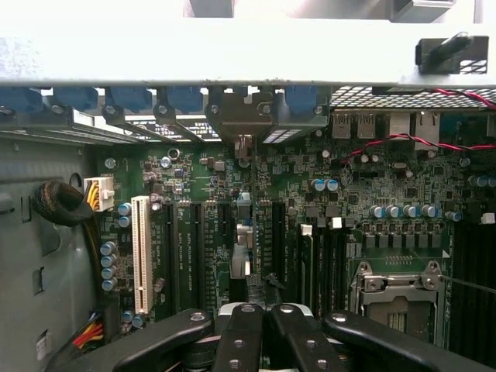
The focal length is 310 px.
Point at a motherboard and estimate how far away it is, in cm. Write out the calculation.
Location: (343, 228)
Edge pixels: (100, 217), (453, 232)
Apparent size = √((453 − 100)² + (232 − 217)²) = 353 px
Physical size ≈ 27.4 cm
Distance = focal length × physical size ÷ apparent size = 310 × 27.4 ÷ 353 = 24.1 cm
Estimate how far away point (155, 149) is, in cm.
22.8
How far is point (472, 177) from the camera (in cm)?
23.5
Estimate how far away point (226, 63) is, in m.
0.08
